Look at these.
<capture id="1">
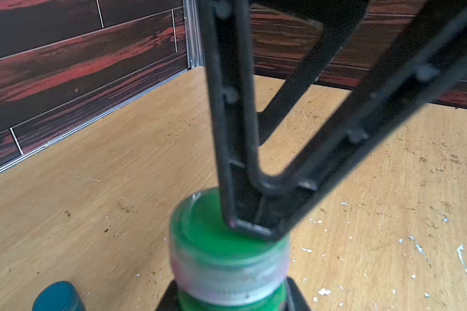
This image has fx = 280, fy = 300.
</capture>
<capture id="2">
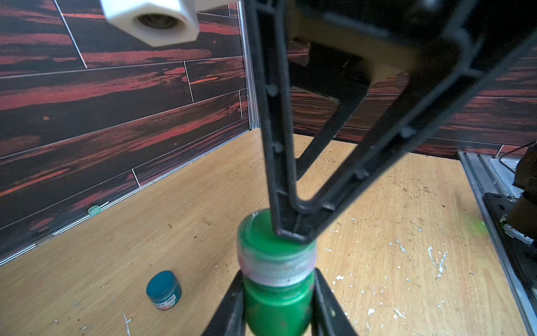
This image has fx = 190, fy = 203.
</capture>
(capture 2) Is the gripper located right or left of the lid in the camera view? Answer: Right
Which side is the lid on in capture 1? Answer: Left
